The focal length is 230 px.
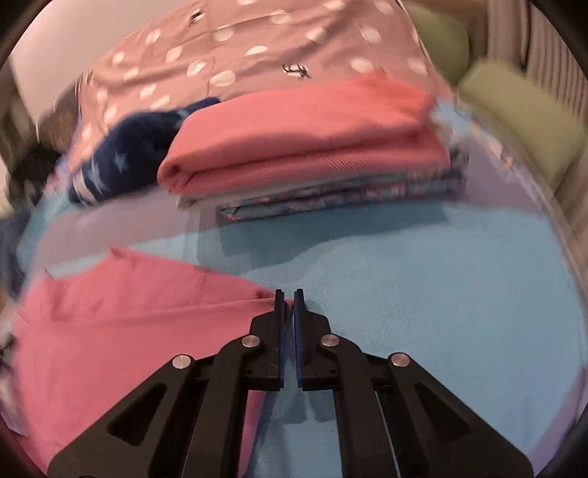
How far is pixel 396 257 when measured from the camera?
0.13m

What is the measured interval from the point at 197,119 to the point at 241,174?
0.215 feet

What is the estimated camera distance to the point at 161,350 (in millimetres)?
104

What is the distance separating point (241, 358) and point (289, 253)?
0.08m

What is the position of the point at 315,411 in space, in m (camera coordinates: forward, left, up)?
(0.084, -0.012, -0.081)

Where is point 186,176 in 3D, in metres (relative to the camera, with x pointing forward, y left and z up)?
(0.115, 0.059, 0.036)

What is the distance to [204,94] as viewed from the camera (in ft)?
1.49

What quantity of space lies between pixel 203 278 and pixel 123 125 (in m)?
0.22

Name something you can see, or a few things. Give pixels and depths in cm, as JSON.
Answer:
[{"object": "dotted cotton-like cover", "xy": [257, 48], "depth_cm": 51.8}]

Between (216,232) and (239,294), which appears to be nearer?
(239,294)

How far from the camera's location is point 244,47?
20.71 inches

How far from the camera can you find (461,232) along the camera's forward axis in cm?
13.9

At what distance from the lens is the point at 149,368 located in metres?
0.10

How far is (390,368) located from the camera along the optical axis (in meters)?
0.06

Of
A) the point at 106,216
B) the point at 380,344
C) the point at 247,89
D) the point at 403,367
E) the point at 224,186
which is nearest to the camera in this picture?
the point at 403,367

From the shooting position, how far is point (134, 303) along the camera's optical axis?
0.12 metres

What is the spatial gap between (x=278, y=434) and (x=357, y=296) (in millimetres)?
85

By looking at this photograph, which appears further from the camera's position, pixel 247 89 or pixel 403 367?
pixel 247 89
